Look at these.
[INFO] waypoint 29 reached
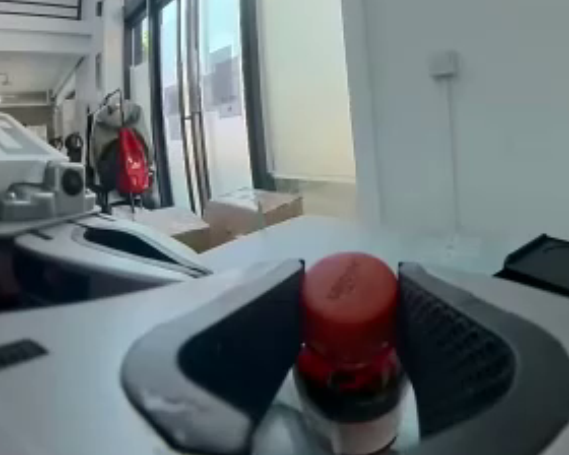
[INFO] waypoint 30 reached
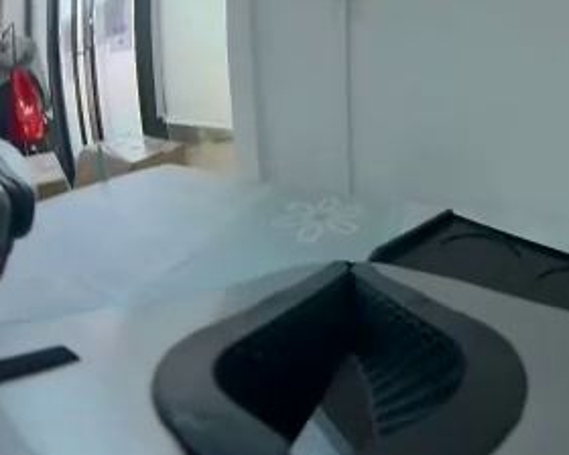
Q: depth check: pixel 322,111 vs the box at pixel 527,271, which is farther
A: pixel 322,111
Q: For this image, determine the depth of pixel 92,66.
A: 1.92 meters
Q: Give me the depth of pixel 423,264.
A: 0.29 meters
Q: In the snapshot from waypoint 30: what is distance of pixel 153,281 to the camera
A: 0.43 meters
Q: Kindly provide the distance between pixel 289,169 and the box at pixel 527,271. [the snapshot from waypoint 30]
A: 0.72 meters
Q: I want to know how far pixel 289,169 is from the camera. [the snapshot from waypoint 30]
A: 0.89 meters
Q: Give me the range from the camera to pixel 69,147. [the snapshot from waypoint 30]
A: 2.61 meters
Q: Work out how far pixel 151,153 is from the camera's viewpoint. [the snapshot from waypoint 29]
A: 3.14 meters
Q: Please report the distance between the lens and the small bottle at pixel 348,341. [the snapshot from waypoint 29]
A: 0.10 meters
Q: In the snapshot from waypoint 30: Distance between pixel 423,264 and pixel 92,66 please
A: 2.51 meters
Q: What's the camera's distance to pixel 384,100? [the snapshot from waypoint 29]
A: 0.98 meters
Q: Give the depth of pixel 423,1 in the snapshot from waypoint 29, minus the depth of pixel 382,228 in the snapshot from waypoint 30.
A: 0.26 meters
